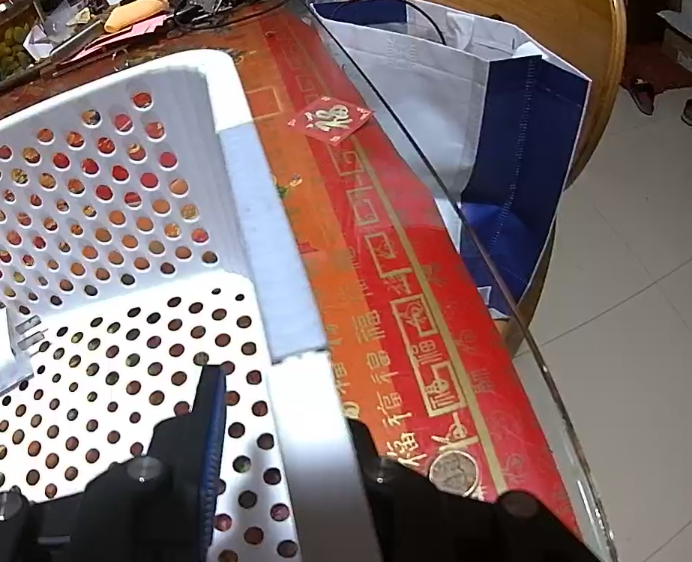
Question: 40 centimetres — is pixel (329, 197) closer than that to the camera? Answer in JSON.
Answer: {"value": true}

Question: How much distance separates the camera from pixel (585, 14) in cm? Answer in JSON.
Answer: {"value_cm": 35.9}

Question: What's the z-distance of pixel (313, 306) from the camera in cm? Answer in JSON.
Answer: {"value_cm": 8.2}

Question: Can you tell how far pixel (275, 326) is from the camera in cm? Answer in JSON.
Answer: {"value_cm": 7.9}

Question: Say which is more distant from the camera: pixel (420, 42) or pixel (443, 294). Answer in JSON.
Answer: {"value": "pixel (420, 42)"}

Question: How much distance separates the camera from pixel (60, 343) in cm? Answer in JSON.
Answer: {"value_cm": 21.5}

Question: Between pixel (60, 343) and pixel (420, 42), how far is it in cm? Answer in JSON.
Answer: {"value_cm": 41.0}

